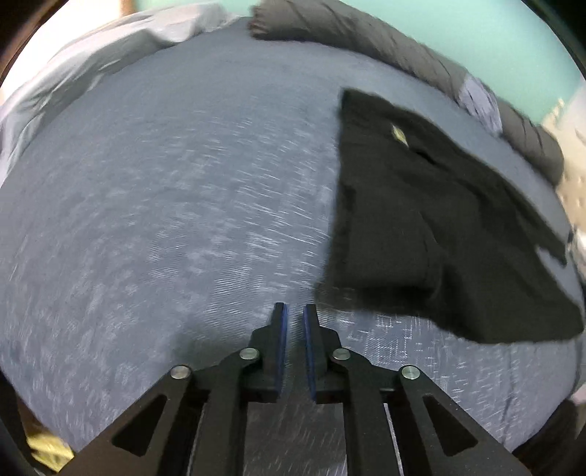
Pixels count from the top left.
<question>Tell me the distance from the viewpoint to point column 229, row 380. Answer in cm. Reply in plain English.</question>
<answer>Its depth is about 6.5 centimeters.</answer>
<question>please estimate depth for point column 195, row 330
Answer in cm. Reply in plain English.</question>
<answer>The camera is 13.1 centimeters from point column 195, row 330.</answer>
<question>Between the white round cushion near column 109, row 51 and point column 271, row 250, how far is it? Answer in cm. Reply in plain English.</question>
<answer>I can't spot any white round cushion.</answer>
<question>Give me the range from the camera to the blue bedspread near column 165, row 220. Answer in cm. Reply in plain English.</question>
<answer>Roughly 16.3 centimeters.</answer>
